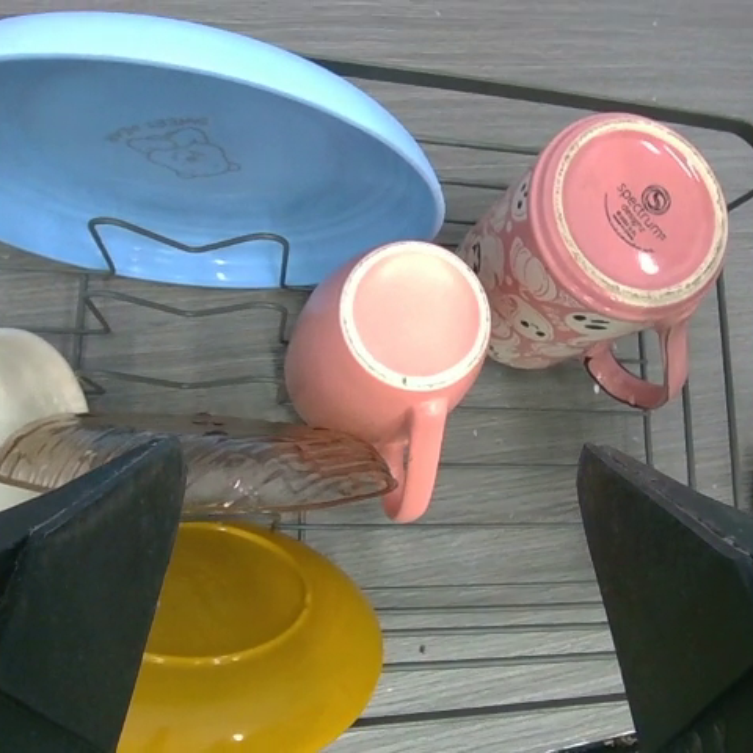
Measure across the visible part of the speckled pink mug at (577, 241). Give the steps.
Actual size ≈ 9.9 cm
Edge pixels: (486, 212), (713, 286)
Apparent size = √((713 - 486)² + (286 - 212)²) = 239 px
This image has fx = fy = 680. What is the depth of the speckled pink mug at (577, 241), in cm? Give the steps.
Depth = focal length × actual size / apparent size = 680 × 9.9 / 239 = 28.2 cm
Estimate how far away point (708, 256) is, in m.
0.27
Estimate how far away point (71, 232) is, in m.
0.31
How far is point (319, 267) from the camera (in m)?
0.33
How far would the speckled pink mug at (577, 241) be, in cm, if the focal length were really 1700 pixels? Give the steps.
Depth = focal length × actual size / apparent size = 1700 × 9.9 / 239 = 70.4 cm
